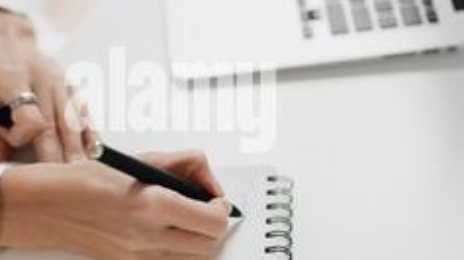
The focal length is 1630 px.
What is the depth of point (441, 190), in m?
1.156
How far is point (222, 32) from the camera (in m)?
1.257
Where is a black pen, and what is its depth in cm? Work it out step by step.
Position in the image: (153, 176)
Edges: (91, 149), (241, 214)
Span in the image = √((241 - 91)² + (214 - 149)²) = 163 px
Physical span ≈ 11.2 cm
Distance = focal length × physical span / span in the image = 1630 × 11.2 / 163 = 112.0 cm
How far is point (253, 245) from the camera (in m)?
1.121
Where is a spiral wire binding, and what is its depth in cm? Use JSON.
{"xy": [278, 243], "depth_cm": 112.5}
